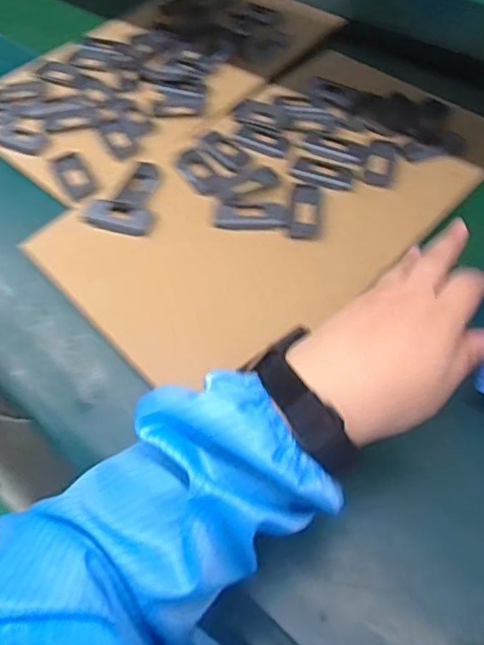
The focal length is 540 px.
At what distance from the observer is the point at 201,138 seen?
0.633 m

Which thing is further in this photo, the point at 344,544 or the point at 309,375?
the point at 344,544

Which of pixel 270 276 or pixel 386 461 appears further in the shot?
pixel 270 276

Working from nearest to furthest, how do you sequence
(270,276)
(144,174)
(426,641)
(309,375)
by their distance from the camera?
(309,375) < (426,641) < (270,276) < (144,174)

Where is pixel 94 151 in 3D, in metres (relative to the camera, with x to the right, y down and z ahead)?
(-0.178, -0.210, 0.628)

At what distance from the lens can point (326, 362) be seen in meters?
0.320

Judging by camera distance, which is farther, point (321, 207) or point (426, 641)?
point (321, 207)

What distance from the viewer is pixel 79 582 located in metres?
0.302

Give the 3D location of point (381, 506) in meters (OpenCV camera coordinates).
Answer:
(0.103, 0.128, 0.431)

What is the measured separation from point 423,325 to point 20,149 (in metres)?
0.531

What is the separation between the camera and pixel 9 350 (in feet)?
1.717

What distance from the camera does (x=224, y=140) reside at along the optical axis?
0.628m

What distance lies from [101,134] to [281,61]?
0.284 metres

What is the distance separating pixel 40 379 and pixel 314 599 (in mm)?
283

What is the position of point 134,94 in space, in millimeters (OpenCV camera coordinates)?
(-145, -311, 687)

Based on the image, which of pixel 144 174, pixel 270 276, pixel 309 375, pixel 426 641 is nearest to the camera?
pixel 309 375

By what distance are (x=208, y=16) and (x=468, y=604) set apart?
2.606 feet

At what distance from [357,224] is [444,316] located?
0.832 ft

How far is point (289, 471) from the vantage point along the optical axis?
0.294 m

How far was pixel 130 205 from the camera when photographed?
578mm

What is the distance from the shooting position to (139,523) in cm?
31.8

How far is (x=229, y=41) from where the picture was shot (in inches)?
28.67

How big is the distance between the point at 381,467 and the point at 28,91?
0.637 meters
